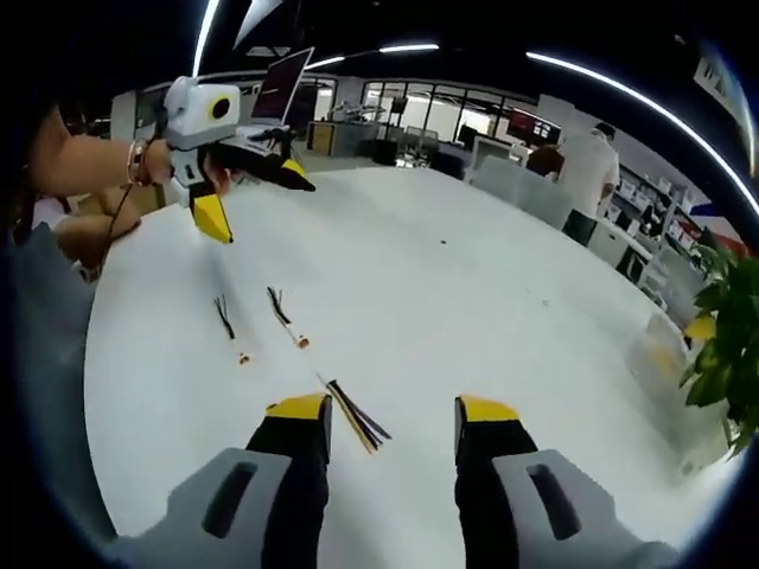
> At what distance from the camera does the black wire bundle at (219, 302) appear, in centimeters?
24cm
